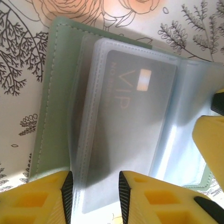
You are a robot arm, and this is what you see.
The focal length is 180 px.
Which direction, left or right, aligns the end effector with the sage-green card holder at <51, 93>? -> Left.
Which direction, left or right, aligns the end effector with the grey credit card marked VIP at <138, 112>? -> Right.
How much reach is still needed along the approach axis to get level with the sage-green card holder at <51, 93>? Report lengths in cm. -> 1.9 cm.
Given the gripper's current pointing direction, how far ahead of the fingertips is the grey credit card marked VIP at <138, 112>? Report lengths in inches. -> 1.0 in.
